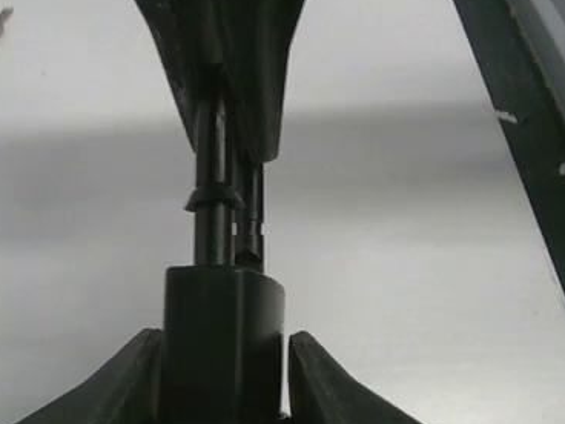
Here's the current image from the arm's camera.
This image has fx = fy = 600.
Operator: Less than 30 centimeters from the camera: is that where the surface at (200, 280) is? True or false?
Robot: true
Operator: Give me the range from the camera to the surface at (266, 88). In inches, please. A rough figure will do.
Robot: About 5 inches.
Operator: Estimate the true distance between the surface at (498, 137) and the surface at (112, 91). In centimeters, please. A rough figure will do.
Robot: Estimated: 20 centimeters.
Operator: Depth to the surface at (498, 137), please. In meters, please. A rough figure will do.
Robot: Somewhere near 0.29 meters.
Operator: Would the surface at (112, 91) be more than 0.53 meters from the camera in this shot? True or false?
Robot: false
